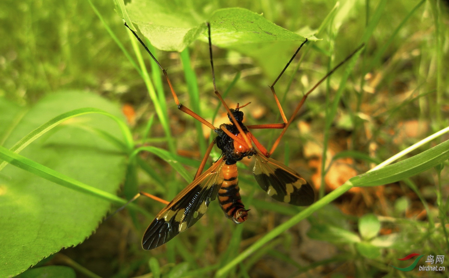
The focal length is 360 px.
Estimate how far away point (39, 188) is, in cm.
5.9
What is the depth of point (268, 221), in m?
0.09
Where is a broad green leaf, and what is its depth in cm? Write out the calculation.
Pixel: (223, 31)
Endpoints: (127, 13), (316, 39)
Apparent size = √((316 - 127)² + (39 - 13)²) = 191 px
Physical size ≈ 3.0 cm
Depth = focal length × physical size / apparent size = 360 × 3.0 / 191 = 5.7 cm
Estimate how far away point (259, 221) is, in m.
0.09
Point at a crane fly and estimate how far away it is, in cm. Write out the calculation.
Pixel: (227, 166)
Endpoints: (148, 249), (360, 46)
Apparent size = √((360 - 148)² + (249 - 46)²) = 294 px
Physical size ≈ 5.0 cm
Depth = focal length × physical size / apparent size = 360 × 5.0 / 294 = 6.1 cm
